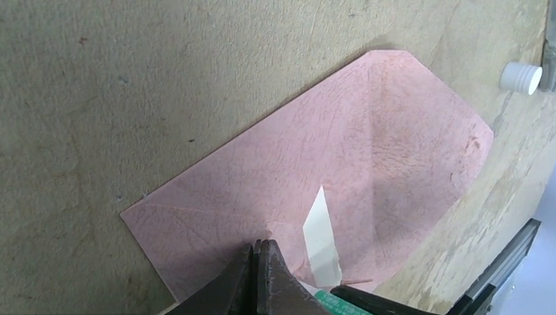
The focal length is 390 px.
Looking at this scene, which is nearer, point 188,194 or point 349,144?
point 188,194

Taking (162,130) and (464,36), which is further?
(464,36)

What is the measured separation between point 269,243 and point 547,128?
0.47 m

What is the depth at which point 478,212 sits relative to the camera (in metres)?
0.38

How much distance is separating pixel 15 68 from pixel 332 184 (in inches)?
4.85

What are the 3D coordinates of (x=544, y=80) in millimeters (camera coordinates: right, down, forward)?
(242, -69, 352)

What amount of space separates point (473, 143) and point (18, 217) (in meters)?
0.22

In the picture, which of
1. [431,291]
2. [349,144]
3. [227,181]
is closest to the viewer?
[227,181]

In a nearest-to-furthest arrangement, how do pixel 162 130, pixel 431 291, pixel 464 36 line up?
1. pixel 162 130
2. pixel 464 36
3. pixel 431 291

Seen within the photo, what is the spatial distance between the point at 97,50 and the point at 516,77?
0.28 metres

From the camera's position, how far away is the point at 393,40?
169 mm

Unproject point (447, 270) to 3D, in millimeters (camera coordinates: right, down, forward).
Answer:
(170, 113, 378)

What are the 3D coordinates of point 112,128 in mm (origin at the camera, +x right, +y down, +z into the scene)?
(-41, -7, 97)

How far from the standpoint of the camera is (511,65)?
0.916 feet

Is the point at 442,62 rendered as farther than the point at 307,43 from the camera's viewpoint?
Yes

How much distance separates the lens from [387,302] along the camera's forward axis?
161mm

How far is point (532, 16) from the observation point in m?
0.28

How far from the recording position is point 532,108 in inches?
14.81

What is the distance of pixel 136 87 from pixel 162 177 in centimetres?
2.7

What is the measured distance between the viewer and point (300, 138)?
0.477ft

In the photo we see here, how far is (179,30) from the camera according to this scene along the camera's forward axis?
0.10 metres

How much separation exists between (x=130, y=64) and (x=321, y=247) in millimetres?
122

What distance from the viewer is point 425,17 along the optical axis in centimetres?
18.0
